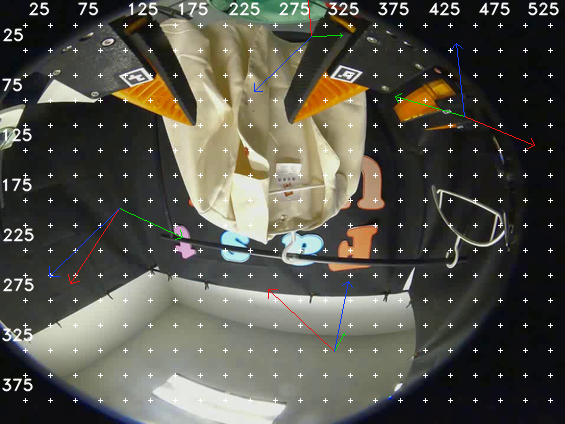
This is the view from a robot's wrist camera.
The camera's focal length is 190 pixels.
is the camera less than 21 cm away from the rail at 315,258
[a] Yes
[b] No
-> [b]
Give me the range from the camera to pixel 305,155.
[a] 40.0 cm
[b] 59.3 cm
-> [a]
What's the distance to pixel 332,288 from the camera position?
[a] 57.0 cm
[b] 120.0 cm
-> [b]
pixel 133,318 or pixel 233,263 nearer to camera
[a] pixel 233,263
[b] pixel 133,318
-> [a]
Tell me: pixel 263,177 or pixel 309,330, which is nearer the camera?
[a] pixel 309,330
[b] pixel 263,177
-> [b]
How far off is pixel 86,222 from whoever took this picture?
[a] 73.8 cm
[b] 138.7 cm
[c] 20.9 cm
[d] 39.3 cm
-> [a]
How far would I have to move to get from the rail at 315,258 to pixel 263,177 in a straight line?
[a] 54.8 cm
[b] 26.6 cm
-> [b]
